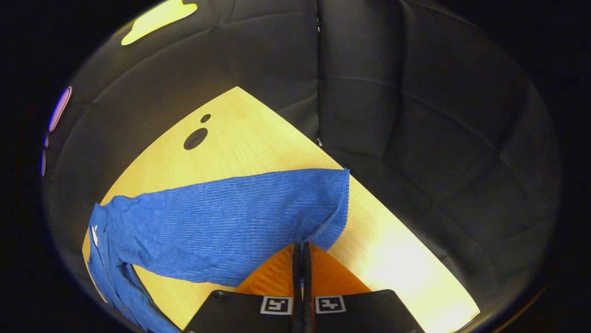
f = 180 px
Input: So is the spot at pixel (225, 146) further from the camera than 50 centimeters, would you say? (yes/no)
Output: No
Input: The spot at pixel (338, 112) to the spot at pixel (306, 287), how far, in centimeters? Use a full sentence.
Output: The segment joining the spot at pixel (338, 112) and the spot at pixel (306, 287) has a length of 57.9 centimeters.
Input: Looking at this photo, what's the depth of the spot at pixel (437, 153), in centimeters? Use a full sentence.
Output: In camera coordinates, the spot at pixel (437, 153) has a depth of 36.9 centimeters.
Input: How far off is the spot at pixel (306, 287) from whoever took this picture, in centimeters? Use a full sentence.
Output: Along the camera's viewing axis, the spot at pixel (306, 287) is 7.2 centimeters out.
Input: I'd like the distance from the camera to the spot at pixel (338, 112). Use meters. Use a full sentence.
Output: The camera is separated from the spot at pixel (338, 112) by 0.559 meters.
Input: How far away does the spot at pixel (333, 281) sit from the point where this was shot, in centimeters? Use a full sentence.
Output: Measured from the camera, the spot at pixel (333, 281) is 7.6 centimeters away.
